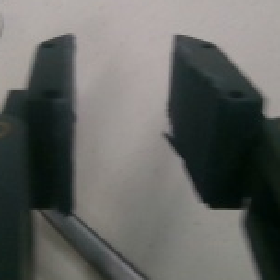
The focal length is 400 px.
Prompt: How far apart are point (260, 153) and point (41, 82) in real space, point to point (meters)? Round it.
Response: 0.05 meters

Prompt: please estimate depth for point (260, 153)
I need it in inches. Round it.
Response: 3 inches

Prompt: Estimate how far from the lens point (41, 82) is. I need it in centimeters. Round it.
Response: 9 centimeters

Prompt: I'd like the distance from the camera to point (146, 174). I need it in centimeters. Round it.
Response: 14 centimeters

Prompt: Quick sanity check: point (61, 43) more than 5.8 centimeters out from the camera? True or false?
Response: true

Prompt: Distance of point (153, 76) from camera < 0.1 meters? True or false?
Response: false

